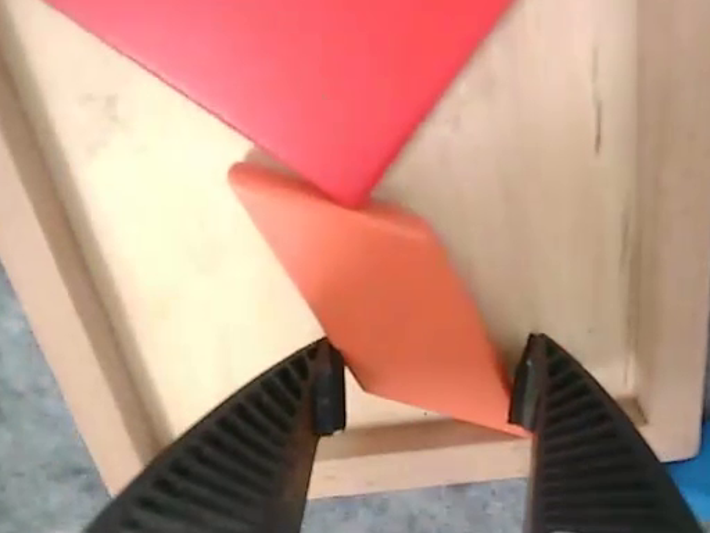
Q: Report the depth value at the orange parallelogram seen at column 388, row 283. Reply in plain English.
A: Measured from the camera, the orange parallelogram seen at column 388, row 283 is 11.5 centimetres away.
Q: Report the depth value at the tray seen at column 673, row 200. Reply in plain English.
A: Measured from the camera, the tray seen at column 673, row 200 is 10.6 centimetres away.
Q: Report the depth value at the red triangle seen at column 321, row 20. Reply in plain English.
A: Measured from the camera, the red triangle seen at column 321, row 20 is 9.8 centimetres away.
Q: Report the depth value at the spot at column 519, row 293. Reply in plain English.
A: Measured from the camera, the spot at column 519, row 293 is 12.3 centimetres away.
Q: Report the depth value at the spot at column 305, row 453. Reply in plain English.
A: Measured from the camera, the spot at column 305, row 453 is 10.3 centimetres away.
